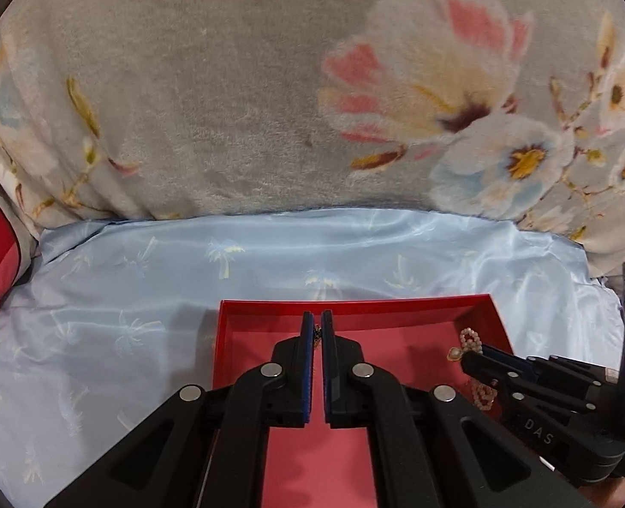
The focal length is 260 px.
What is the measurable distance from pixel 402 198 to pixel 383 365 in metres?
0.190

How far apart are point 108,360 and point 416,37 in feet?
1.168

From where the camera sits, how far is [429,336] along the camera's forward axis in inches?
9.01

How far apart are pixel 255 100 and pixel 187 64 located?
2.54 inches

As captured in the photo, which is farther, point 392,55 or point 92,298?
point 92,298

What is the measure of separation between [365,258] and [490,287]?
0.515ft

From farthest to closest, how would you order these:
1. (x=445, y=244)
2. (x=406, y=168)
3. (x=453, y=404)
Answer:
(x=445, y=244)
(x=406, y=168)
(x=453, y=404)

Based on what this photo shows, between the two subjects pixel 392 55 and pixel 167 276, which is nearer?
pixel 392 55

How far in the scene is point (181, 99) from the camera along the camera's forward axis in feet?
0.543

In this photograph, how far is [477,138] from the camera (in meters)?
0.212

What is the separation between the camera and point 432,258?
10.56 inches

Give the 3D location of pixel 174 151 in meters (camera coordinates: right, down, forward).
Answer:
(-0.128, -0.094, 0.207)

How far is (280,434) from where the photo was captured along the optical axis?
160 millimetres

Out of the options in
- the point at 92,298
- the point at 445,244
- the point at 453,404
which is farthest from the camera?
the point at 445,244

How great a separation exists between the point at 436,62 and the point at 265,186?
0.664 feet

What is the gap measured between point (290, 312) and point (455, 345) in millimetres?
170

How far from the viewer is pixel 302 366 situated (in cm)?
8.3

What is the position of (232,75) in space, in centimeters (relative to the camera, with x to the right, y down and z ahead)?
(-6.1, -13.4, 15.8)

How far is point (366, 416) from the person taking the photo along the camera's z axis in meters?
0.065

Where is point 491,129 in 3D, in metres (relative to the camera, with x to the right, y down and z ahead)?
(0.182, -0.126, 0.199)

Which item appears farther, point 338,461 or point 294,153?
point 294,153

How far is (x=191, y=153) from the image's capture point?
214 millimetres

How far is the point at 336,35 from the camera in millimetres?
137
